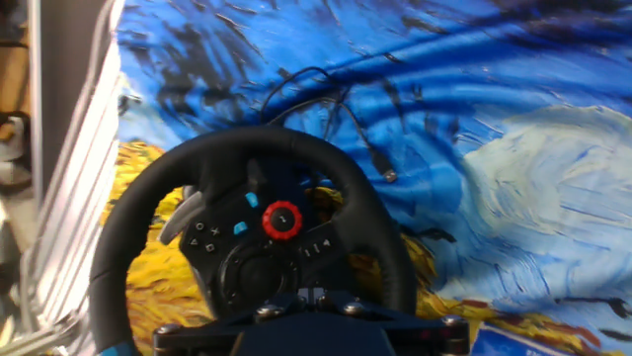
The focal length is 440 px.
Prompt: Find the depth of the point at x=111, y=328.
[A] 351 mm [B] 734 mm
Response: [A]

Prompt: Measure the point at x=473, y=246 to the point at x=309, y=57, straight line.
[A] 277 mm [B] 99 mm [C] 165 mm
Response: [A]

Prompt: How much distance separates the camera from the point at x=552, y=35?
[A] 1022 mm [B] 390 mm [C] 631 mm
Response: [B]

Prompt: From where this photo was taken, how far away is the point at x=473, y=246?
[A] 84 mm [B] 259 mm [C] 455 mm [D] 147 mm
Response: [C]

